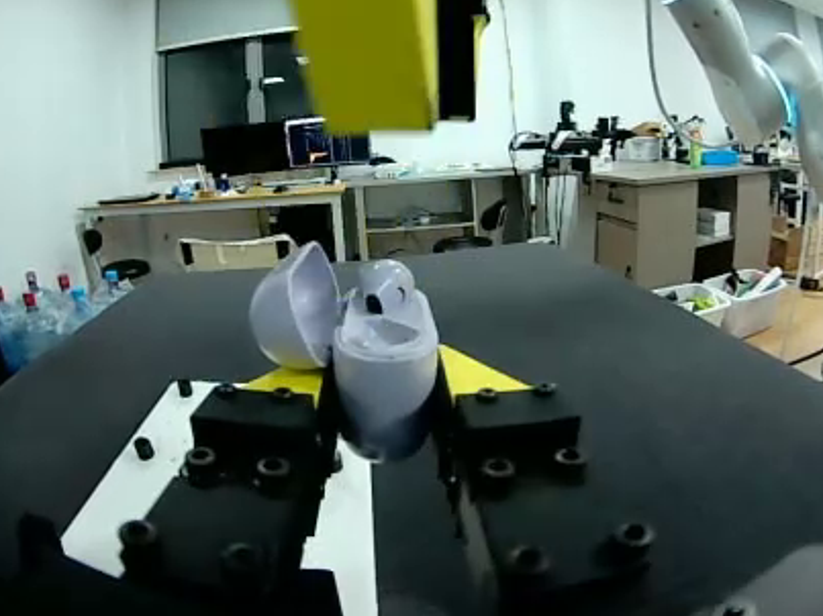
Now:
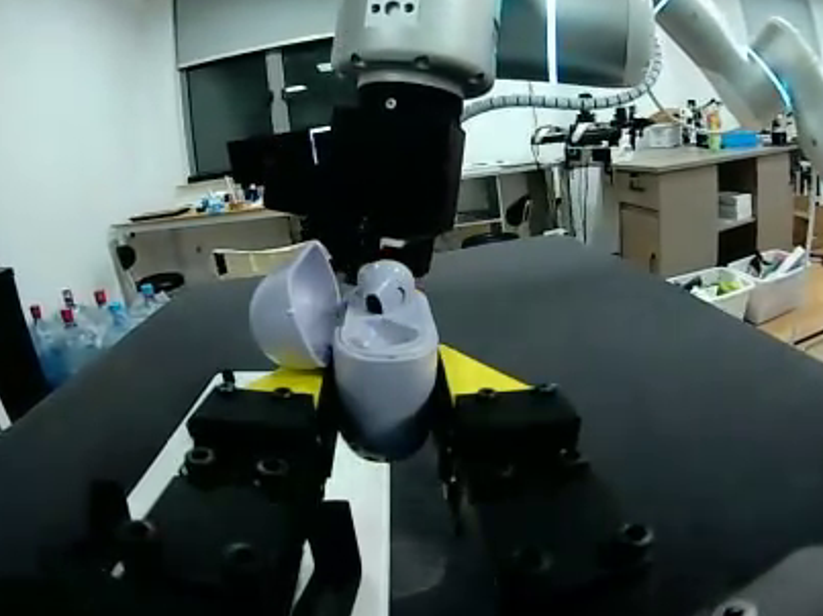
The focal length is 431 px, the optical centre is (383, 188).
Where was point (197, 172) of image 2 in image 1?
[168, 158]
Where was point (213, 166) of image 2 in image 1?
[185, 153]
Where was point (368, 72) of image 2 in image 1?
moved
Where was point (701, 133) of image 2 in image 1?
[682, 149]
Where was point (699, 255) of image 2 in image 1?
[675, 270]
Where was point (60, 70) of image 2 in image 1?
[38, 45]
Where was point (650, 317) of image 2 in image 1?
[650, 331]
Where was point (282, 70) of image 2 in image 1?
[261, 59]
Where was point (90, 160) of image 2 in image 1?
[62, 139]
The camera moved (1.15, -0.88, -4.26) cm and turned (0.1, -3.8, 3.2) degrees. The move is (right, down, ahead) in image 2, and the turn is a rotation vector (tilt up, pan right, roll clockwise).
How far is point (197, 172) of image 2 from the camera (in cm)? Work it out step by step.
Match in image 1: (168, 158)
Lens distortion: too large to triangulate
Estimated depth ≈ 315.3 cm
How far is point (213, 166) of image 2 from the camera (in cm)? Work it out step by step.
Match in image 1: (185, 153)
Lens distortion: too large to triangulate
Estimated depth ≈ 315.4 cm
